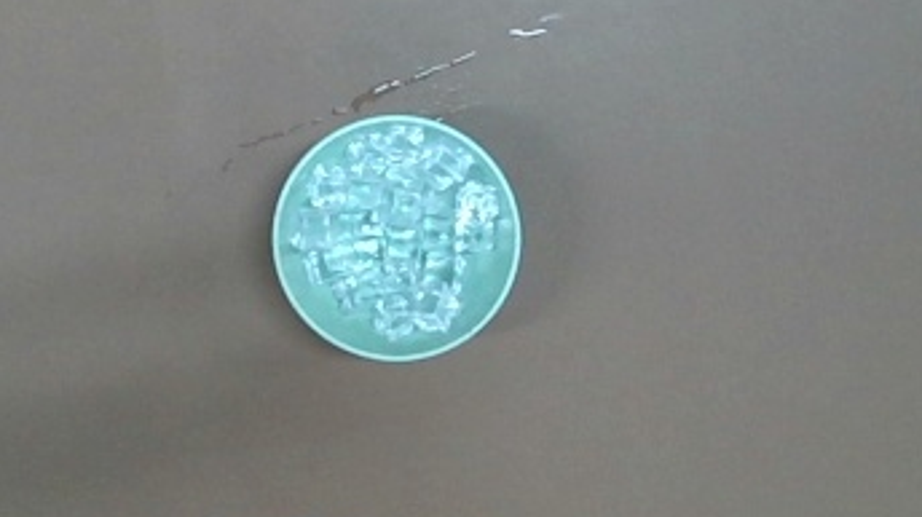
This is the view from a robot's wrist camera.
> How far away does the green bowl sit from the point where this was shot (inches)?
22.7
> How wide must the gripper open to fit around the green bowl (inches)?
5.3
